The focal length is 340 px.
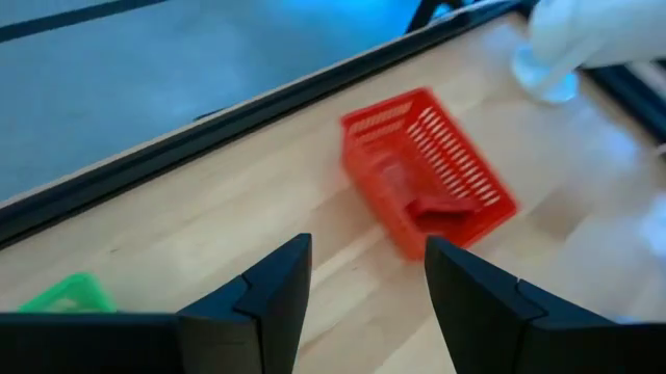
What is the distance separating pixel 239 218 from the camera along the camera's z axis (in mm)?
296

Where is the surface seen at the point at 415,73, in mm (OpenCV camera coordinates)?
(102, -151, 432)

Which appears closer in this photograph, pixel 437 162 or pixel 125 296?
pixel 125 296

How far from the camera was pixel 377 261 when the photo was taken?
311mm

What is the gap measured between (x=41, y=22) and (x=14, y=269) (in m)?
1.552

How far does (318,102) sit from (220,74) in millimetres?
1174

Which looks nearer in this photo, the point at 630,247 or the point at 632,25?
the point at 632,25

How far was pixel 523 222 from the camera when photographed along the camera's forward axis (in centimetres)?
37.2

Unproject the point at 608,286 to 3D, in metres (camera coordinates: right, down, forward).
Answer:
(0.296, 0.105, 0.363)

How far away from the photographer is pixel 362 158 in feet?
0.946

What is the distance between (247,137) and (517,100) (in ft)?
1.207

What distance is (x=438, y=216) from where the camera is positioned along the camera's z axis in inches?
13.08

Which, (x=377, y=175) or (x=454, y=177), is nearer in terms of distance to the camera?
(x=377, y=175)

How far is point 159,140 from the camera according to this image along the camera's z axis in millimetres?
292

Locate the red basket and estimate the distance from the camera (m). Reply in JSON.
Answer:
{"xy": [429, 187], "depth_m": 0.358}

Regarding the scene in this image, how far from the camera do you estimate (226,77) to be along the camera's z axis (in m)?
1.385

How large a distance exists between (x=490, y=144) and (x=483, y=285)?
1.255 feet

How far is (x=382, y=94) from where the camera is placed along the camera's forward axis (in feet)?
1.316
